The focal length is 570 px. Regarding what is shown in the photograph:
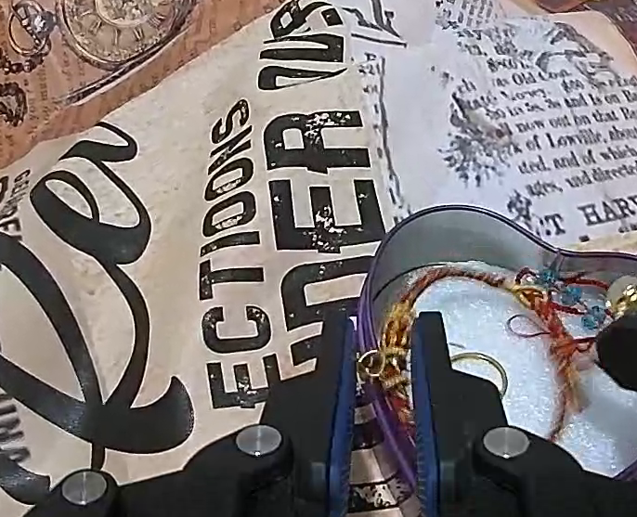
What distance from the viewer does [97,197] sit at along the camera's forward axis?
23.9 centimetres

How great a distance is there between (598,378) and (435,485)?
89mm

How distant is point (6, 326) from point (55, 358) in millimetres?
23

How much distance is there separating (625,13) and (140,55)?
1.151ft

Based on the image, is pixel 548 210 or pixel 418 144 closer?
pixel 548 210

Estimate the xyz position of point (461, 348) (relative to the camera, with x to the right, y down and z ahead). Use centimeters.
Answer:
(3.9, 2.6, 15.4)

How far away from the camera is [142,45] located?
16.15 inches

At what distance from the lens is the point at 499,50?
257 mm

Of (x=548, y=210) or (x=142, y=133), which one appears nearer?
(x=548, y=210)

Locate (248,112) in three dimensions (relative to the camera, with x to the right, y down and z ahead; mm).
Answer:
(-31, -62, 238)

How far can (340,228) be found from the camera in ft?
0.69

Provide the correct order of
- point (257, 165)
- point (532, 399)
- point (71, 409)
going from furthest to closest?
1. point (257, 165)
2. point (71, 409)
3. point (532, 399)

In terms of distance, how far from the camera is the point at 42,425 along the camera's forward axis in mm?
183

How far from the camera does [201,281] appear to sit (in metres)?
0.20

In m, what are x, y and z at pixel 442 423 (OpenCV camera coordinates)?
(0.019, 0.027, 0.087)

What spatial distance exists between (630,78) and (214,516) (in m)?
0.27

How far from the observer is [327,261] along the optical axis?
20.4 cm

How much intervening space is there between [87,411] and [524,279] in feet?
0.51

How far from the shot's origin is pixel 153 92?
28.1 cm

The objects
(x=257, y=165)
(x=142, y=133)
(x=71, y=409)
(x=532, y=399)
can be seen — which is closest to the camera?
(x=532, y=399)

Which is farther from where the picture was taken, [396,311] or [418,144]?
[418,144]

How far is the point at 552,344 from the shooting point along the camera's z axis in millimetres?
151

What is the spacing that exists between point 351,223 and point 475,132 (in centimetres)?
7.0
